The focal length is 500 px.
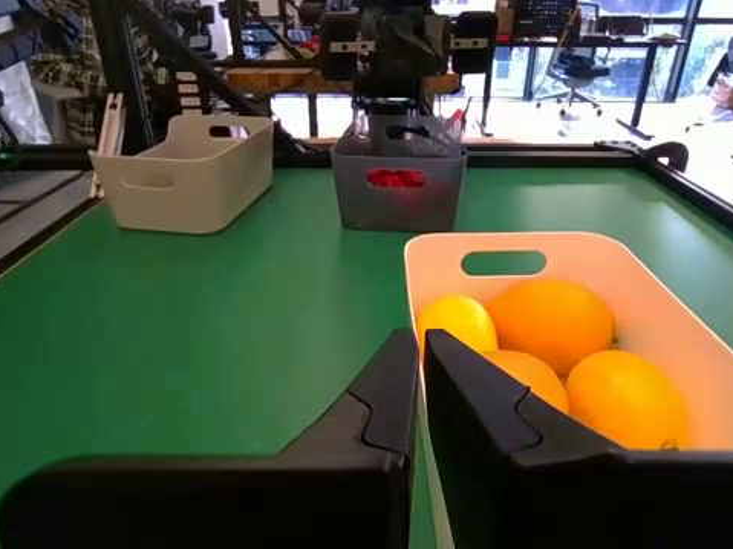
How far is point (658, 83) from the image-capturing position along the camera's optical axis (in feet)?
11.29

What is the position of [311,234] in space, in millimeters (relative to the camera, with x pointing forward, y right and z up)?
(521, -57, 42)

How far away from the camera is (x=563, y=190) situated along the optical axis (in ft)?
2.08

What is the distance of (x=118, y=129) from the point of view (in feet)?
2.44

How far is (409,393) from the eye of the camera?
74mm

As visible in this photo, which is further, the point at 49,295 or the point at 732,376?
the point at 49,295

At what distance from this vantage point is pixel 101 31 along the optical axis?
70.0 centimetres

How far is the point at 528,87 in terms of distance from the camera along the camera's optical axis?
3497 millimetres

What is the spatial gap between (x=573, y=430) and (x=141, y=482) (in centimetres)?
5.1

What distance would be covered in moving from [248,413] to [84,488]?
0.896 feet

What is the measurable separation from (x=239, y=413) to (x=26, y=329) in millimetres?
197

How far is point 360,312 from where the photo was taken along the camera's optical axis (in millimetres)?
387

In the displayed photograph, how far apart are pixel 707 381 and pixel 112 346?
0.36 m

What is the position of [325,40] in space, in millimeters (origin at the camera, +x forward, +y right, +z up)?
(473, -39, 224)

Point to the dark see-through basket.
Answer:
(354, 191)

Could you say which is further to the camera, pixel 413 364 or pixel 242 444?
pixel 242 444

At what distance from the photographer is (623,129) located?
3297mm
